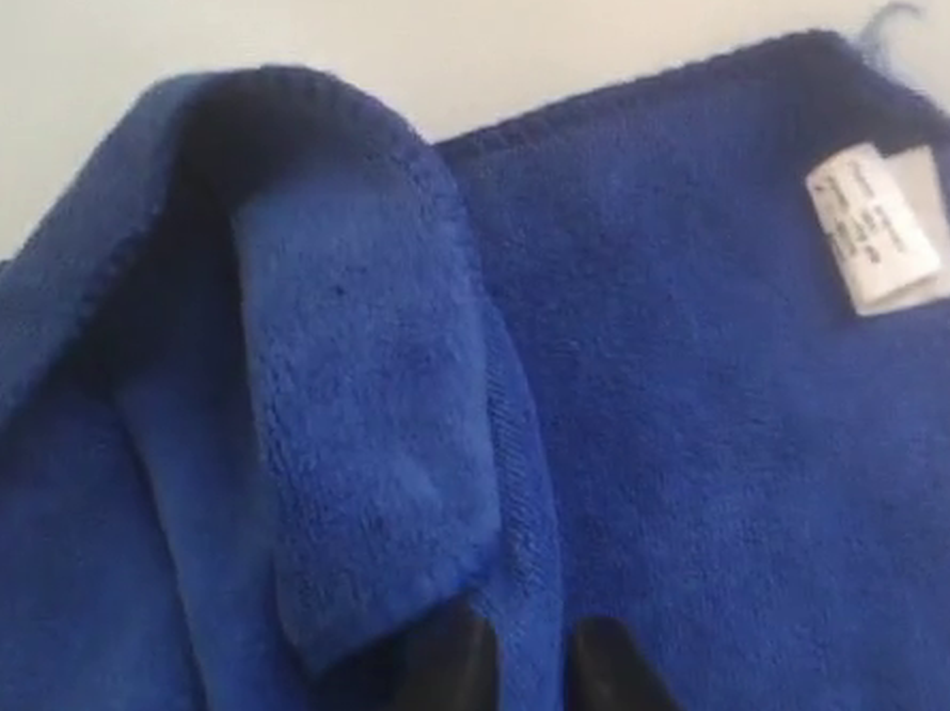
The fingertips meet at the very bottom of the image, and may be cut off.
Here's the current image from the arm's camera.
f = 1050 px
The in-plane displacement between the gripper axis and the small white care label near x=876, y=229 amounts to 6.0 centimeters to the right and 4.0 centimeters up.
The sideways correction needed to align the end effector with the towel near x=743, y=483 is 3.9 centimeters to the right.
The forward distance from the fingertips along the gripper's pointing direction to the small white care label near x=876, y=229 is 7.5 centimeters.
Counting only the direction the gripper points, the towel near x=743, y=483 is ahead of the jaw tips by 6.4 centimeters.
